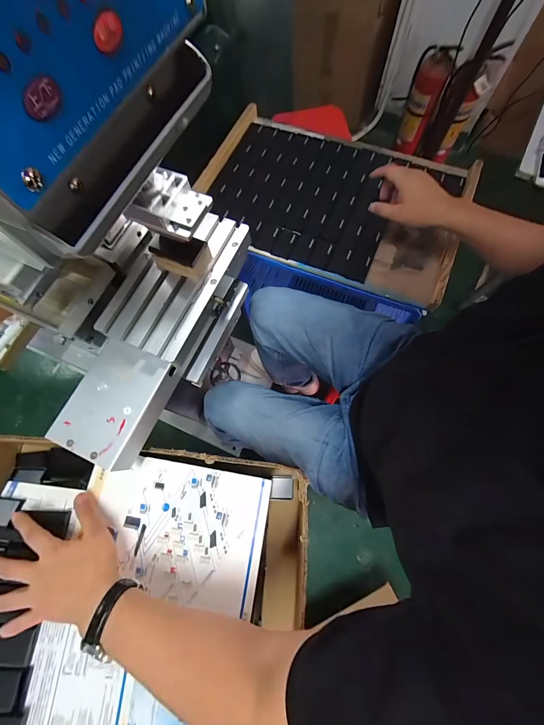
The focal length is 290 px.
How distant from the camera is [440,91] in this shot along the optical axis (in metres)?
1.260

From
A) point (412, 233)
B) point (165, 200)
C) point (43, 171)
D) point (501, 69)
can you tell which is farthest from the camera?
point (501, 69)

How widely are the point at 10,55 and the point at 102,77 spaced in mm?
44

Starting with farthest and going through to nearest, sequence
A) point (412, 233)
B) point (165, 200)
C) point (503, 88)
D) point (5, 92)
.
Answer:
point (503, 88) > point (412, 233) > point (165, 200) > point (5, 92)

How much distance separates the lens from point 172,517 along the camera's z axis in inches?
17.04

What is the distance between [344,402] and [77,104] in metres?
0.574

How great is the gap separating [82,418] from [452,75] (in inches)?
71.62

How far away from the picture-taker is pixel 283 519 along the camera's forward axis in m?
0.524

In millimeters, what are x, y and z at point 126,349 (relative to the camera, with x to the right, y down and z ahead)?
(-208, -18, 408)

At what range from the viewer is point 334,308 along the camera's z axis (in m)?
0.602

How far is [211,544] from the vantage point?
41.8 centimetres

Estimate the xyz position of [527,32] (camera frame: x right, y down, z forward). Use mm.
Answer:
(997, -1291, 1117)

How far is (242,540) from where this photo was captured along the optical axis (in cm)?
41.6

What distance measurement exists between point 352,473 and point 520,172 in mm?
783

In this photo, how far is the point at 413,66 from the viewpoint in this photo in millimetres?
1401

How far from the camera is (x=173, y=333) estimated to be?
0.393 metres

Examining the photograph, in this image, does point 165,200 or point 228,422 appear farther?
point 228,422

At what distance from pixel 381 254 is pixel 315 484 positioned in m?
0.507

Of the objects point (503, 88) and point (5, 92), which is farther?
point (503, 88)

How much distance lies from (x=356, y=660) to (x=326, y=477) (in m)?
0.342

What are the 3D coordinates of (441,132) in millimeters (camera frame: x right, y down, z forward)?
(847, -1150, 1426)

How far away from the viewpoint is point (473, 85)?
1187mm

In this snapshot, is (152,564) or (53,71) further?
(152,564)
